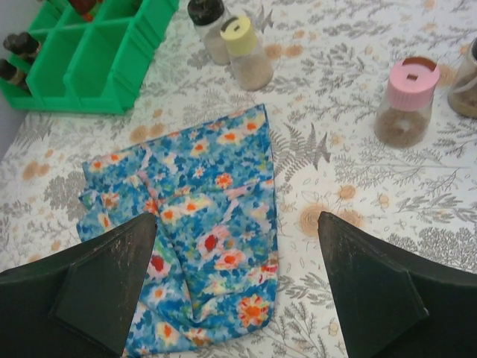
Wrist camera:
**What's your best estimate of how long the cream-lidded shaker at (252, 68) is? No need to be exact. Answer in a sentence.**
End to end, the cream-lidded shaker at (252, 68) spans about 115 millimeters.

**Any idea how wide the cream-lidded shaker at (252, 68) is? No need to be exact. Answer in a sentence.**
To grasp the cream-lidded shaker at (252, 68), the gripper must open about 52 millimeters.

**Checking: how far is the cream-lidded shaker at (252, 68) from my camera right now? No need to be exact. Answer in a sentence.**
From the lens, the cream-lidded shaker at (252, 68) is about 461 millimeters away.

